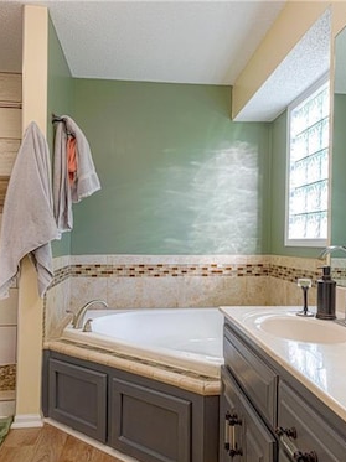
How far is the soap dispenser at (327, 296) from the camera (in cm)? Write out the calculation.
Endpoints: (326, 265), (325, 320)
Physical size ≈ 21.1 cm
Apparent size = √((326 - 325)² + (320 - 265)²) = 55 px
Focal length ≈ 430 px
Distance = focal length × physical size / apparent size = 430 × 21.1 / 55 = 165.0 cm
